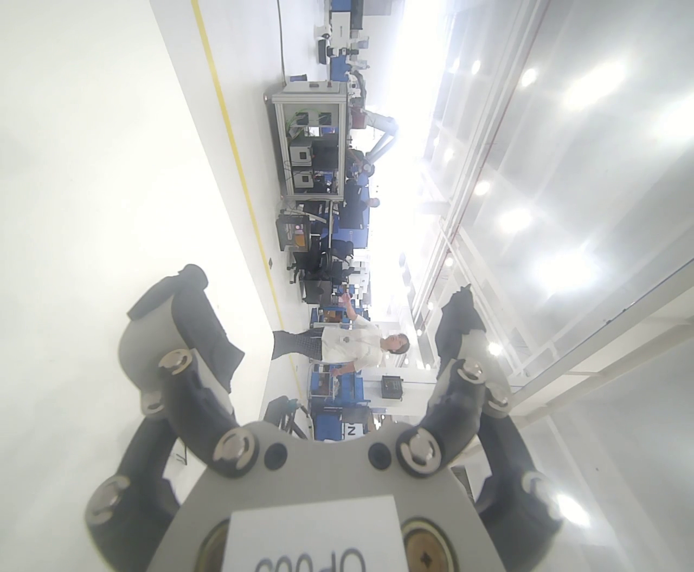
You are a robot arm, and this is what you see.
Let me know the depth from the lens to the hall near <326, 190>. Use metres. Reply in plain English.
Roughly 3.36 m.

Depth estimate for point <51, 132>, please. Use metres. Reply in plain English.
I'd say 0.22 m.

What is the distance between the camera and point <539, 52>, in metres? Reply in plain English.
I'd estimate 3.91 m.

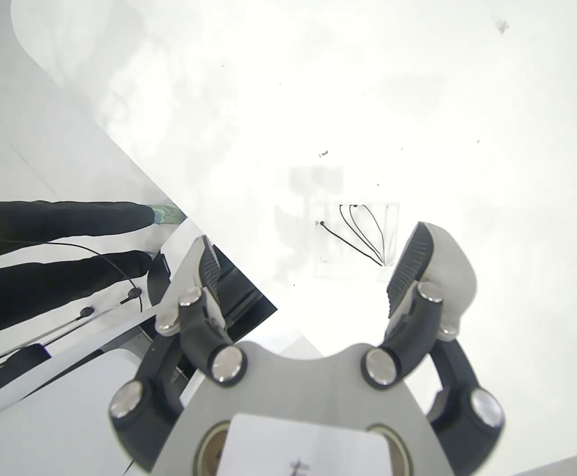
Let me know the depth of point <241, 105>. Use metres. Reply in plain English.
Roughly 0.26 m.

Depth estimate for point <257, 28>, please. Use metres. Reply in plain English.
I'd say 0.24 m.

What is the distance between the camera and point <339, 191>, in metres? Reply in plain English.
I'd estimate 0.26 m.

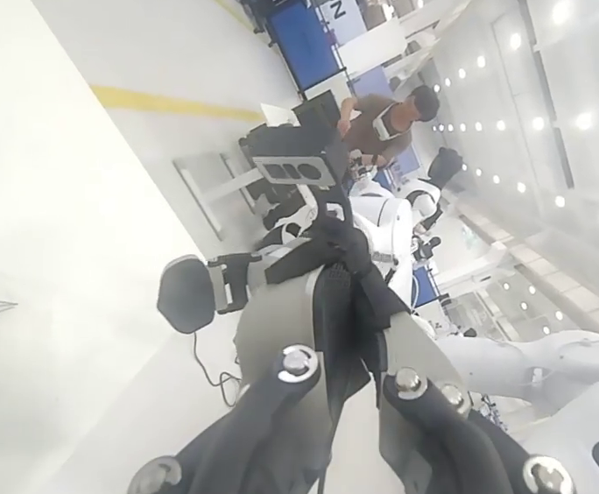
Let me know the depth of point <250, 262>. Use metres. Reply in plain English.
Roughly 0.32 m.

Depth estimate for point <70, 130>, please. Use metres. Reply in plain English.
I'd say 0.65 m.

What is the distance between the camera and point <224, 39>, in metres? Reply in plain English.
I'd estimate 4.19 m.

